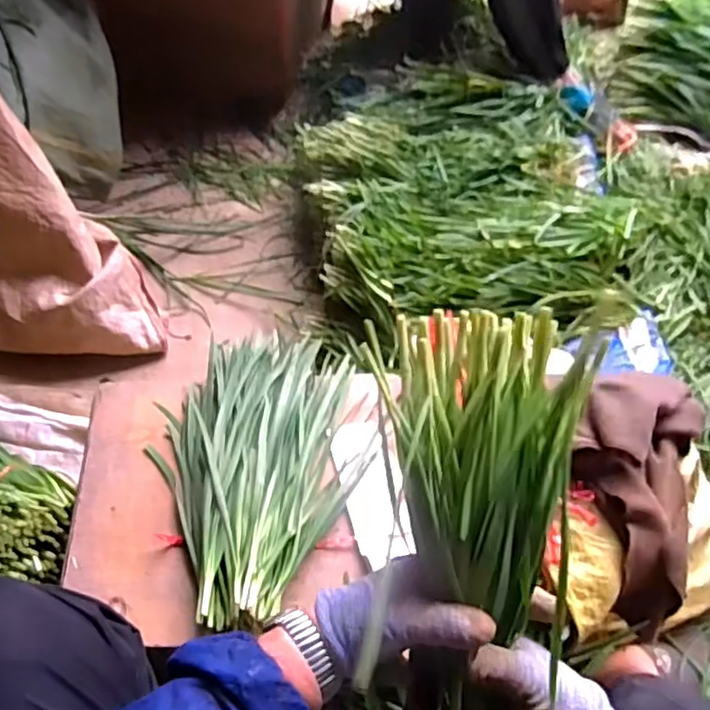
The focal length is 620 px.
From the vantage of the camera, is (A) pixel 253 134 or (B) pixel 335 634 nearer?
(B) pixel 335 634

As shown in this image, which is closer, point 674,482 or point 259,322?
point 674,482

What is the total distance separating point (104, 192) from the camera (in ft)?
4.35

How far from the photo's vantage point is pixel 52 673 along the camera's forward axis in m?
0.39

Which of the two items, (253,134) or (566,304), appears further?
(253,134)

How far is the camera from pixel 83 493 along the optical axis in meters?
0.70

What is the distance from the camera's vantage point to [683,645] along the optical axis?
0.87 m

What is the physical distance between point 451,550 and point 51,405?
925 mm

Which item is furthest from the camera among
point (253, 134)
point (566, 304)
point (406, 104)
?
point (253, 134)

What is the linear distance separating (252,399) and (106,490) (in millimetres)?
213

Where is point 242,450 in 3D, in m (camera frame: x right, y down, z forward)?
(-0.137, 0.116, 0.715)

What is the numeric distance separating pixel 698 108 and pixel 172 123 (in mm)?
1183

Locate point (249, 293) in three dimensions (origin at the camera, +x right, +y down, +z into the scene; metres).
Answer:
(-0.222, -0.113, 1.265)

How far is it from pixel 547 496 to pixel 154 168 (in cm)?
131.6

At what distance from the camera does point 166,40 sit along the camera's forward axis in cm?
150.0

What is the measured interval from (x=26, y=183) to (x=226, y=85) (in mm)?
685

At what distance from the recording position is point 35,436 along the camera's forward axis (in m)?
1.00

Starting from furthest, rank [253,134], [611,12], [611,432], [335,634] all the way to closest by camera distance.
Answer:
1. [611,12]
2. [253,134]
3. [611,432]
4. [335,634]

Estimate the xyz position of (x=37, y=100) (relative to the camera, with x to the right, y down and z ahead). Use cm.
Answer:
(-57.4, -44.3, 112.8)

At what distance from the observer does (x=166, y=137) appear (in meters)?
1.55

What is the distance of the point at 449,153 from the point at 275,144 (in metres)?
0.44

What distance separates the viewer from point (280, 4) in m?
1.49

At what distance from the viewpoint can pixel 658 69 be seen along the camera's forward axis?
1695 mm
